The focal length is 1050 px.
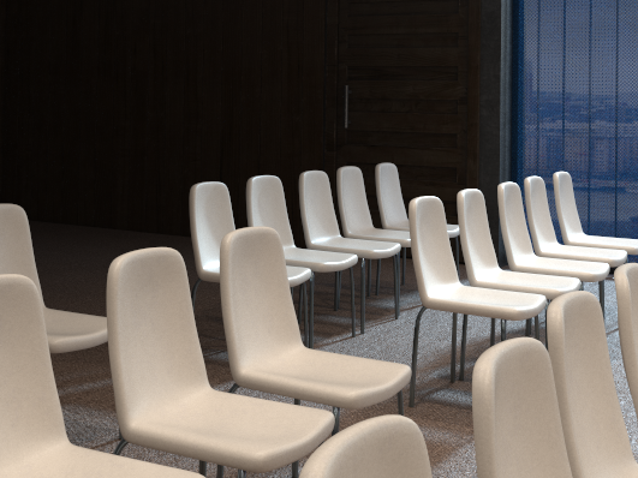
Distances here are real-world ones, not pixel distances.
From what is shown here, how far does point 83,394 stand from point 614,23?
555 cm

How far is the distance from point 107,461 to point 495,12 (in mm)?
6808

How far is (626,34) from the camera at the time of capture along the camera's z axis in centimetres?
842

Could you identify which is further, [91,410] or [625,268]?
[91,410]

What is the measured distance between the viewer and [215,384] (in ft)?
16.6

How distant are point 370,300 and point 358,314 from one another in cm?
47

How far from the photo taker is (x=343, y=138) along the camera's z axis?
30.8 feet

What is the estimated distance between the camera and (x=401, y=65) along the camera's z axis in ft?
29.8

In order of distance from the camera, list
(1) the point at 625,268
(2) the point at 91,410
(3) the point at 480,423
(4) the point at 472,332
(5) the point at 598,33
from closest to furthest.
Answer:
(3) the point at 480,423
(1) the point at 625,268
(2) the point at 91,410
(4) the point at 472,332
(5) the point at 598,33

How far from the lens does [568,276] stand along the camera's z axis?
5733 millimetres

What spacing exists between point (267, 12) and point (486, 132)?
231cm

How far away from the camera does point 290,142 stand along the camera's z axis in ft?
31.5

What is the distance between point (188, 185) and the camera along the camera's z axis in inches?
399

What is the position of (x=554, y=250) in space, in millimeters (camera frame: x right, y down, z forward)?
(1414, 51, 6640)

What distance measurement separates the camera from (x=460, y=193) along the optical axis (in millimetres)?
5364

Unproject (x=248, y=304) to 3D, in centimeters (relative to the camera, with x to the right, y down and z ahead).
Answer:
(-24, 22, 361)

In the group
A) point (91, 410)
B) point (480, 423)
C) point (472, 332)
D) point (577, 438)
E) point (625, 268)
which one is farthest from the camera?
point (472, 332)

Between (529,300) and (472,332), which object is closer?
(529,300)

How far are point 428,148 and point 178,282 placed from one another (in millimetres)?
6116

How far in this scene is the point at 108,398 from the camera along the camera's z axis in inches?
188

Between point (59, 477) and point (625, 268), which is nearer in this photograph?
point (59, 477)

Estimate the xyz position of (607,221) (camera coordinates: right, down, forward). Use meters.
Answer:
(2.27, -0.16, 8.69)

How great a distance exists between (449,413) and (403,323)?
72.1 inches
